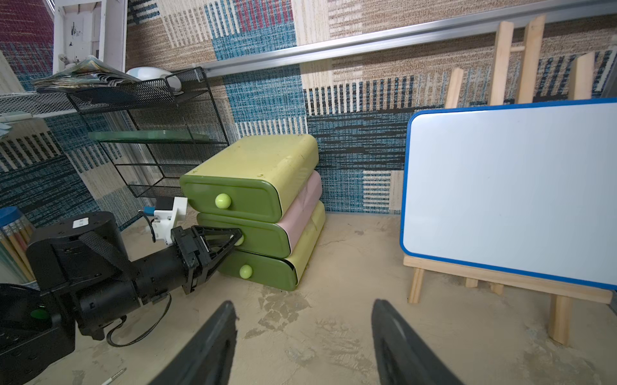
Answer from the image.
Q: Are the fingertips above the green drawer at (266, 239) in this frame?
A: No.
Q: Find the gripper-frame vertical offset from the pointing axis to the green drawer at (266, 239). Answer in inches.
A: It's 6.0 in down.
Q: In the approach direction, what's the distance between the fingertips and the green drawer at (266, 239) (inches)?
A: 9.5 in.
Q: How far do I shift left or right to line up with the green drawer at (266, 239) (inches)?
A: 2.7 in left, more or less.
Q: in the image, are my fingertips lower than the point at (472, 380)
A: No.
